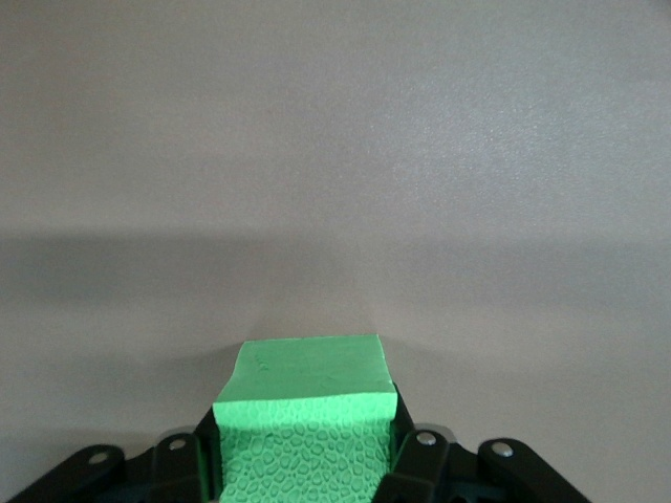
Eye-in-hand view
Not the pixel distance, the real one: how far is the green block at pixel (305, 420) from pixel (310, 417) in millimeters? A rough figure will do. Format: JSON
Answer: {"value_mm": 2}
How much more distant than pixel (430, 129) is pixel (618, 476) in millimeters? A rough figure will do. Format: JSON
Answer: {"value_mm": 26}
I'd like to know which is nearer the camera: the green block at pixel (305, 420) or pixel (527, 436). Format: JSON
Answer: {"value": "green block at pixel (305, 420)"}
Guess how far pixel (310, 417) is from the lens. [millimeters] A rough figure will do. Format: JSON
Answer: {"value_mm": 125}
How far is pixel (194, 447) from me, looking through this camera in millimeters? A rough figure will do. Format: JSON
Answer: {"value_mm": 111}
Depth estimate for pixel (367, 450), please. [millimeters] A rough figure will do. Format: JSON
Answer: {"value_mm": 124}
From the camera's point of view, is pixel (203, 63) more than 80 millimetres away? Format: JSON
Answer: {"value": true}
